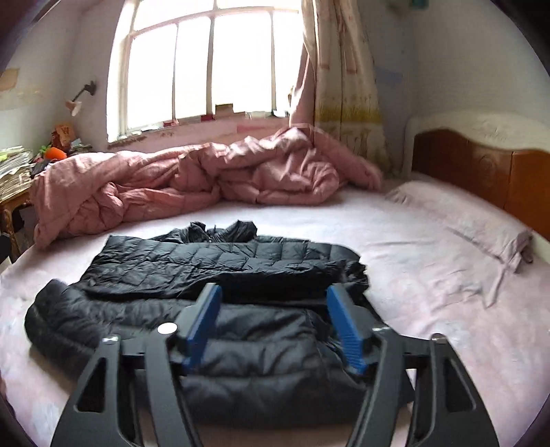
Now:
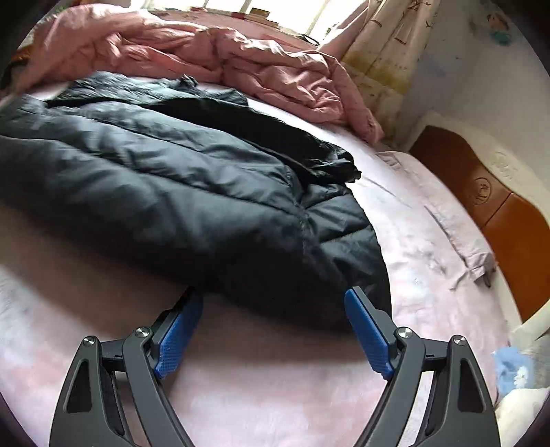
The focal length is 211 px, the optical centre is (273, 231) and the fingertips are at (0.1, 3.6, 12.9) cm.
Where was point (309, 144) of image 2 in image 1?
[320, 277]
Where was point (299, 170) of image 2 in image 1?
[318, 308]
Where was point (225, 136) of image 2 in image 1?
[255, 312]
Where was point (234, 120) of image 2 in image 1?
[257, 286]
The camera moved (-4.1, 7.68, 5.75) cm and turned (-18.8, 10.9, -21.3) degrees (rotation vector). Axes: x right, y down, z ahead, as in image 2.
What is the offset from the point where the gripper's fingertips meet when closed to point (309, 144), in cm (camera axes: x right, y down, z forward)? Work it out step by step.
In image 1: (320, 277)
Lens distortion: too large to triangulate
Estimated depth ≈ 21.4 cm
Right of the camera ≈ 3.9 cm
Down from the camera ≈ -9.4 cm
Offset = (right, down, depth) − fingertips = (3.9, -9.4, 21.4) − (0.1, 3.6, 12.9) = (3.8, -13.0, 8.5) cm
Would closing now pinch that exact spot? no
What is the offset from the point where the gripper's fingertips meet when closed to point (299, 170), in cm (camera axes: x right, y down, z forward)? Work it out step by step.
In image 1: (318, 308)
Lens distortion: too large to triangulate
Estimated depth ≈ 19.4 cm
Right of the camera ≈ 2.5 cm
Down from the camera ≈ -5.8 cm
Offset = (right, down, depth) − fingertips = (2.5, -5.8, 19.4) − (0.1, 3.6, 12.9) = (2.4, -9.4, 6.5) cm
Would closing now pinch that exact spot? no
